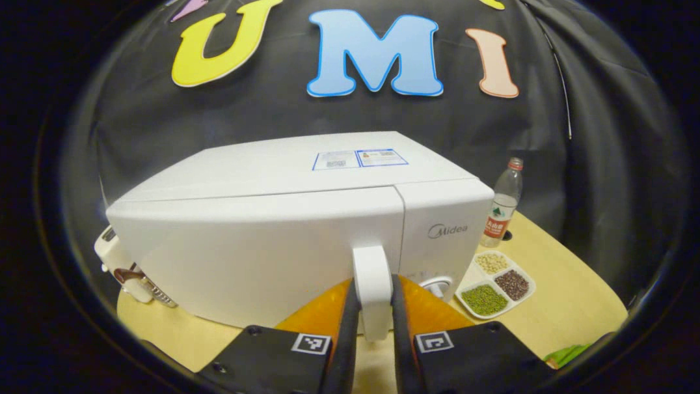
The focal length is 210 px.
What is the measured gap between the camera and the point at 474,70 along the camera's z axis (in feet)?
1.42

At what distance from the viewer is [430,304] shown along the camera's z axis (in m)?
0.10

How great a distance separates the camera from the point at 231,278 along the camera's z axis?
0.15 meters

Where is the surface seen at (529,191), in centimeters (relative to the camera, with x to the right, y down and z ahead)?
(64.8, -1.1, 55.2)

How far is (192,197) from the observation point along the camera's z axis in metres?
0.14

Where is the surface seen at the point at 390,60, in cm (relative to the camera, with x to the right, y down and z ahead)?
(9.5, -40.6, 42.9)

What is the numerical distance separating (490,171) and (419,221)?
1.962 feet

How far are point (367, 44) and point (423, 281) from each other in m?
0.58

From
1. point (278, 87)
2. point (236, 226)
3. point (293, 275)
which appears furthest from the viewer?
point (278, 87)

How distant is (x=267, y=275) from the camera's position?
0.469 ft

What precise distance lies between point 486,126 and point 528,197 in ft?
1.14

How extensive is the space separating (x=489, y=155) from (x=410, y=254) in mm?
588

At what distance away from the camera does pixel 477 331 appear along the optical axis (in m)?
0.06

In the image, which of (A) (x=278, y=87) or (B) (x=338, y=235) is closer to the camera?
(B) (x=338, y=235)

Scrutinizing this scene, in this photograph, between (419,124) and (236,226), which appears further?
(419,124)

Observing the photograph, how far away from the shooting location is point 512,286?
283 millimetres

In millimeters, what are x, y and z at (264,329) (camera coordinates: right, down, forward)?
(-41, 68, 71)

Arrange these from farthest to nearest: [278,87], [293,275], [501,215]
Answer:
1. [278,87]
2. [501,215]
3. [293,275]

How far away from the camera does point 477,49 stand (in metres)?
0.40

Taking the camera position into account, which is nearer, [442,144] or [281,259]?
[281,259]

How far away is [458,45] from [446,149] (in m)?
0.39

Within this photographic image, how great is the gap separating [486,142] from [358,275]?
24.89 inches

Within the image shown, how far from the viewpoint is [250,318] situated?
0.18 metres
